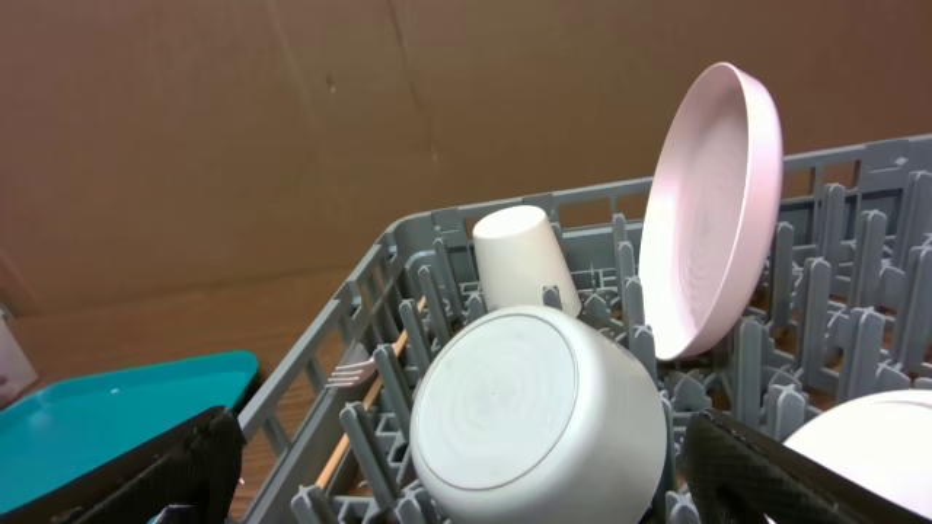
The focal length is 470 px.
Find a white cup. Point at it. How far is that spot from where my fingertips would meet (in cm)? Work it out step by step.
Where the fingertips would meet: at (460, 433), depth ≈ 9.5 cm
White cup: at (519, 255), depth ≈ 33.5 cm
Forward = object depth − fingertip depth = 33.5 − 9.5 = 24.0 cm
Right of the fingertips ≈ 4.1 cm
Down from the fingertips ≈ -3.8 cm
Distance = √(forward² + right² + down²) = √(24.0² + 4.1² + (-3.8)²) = 24.6 cm
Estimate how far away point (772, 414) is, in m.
0.213
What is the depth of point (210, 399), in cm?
45.1
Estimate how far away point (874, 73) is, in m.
0.491
